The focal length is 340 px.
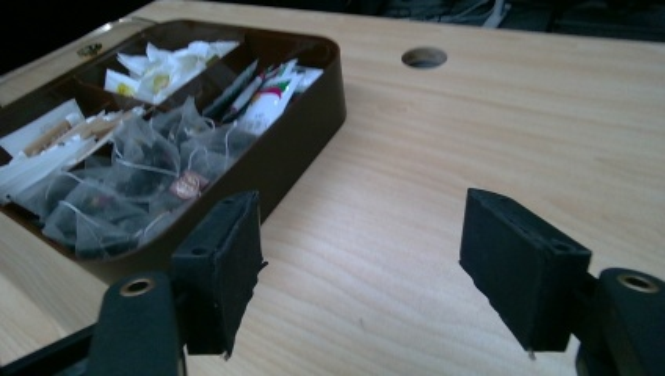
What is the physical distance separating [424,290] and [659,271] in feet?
0.44

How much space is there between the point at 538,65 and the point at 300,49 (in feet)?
0.79

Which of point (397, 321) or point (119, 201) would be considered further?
point (119, 201)

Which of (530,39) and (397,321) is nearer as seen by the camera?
(397,321)

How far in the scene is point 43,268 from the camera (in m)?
0.25

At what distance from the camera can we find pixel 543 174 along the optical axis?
25.0 cm

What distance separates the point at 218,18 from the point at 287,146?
0.41m

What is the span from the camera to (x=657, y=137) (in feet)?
0.85

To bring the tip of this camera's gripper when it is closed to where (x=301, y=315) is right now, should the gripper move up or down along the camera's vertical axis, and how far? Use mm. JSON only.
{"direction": "down", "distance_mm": 67}

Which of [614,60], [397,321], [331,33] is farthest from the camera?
[331,33]

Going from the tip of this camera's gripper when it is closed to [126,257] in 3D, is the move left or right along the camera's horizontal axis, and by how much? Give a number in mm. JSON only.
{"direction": "left", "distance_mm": 112}

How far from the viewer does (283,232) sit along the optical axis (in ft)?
0.80

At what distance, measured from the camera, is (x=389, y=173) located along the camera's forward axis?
27.0 cm

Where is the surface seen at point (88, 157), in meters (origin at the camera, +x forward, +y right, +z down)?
(0.249, -0.179, -0.023)

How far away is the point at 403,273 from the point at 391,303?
0.83 inches

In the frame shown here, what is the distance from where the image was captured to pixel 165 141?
0.772 ft

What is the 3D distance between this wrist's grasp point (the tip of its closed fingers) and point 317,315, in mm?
113

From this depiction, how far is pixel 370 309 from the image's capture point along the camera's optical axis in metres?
0.20

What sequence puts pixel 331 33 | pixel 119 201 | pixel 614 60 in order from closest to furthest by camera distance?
pixel 119 201 < pixel 614 60 < pixel 331 33

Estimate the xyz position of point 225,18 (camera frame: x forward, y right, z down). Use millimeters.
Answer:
(534, -167, -270)

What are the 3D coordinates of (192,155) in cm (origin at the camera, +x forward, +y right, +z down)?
(23.4, -9.6, -2.3)

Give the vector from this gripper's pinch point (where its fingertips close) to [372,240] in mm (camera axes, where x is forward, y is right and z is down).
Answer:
(119, 19, 27)

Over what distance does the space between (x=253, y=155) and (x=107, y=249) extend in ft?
0.32

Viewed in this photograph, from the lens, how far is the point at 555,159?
25.8 centimetres

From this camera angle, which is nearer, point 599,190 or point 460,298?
point 460,298

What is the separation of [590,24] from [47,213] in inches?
83.51

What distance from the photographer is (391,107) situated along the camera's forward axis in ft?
1.07
